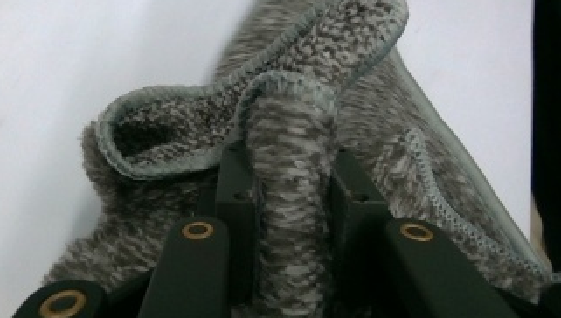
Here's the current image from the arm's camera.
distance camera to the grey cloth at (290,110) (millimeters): 95
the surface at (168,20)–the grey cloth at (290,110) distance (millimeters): 129
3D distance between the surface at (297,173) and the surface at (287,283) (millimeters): 25
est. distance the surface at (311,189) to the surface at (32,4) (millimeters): 184
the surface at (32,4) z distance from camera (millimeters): 181
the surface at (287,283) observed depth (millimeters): 83
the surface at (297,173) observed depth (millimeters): 90
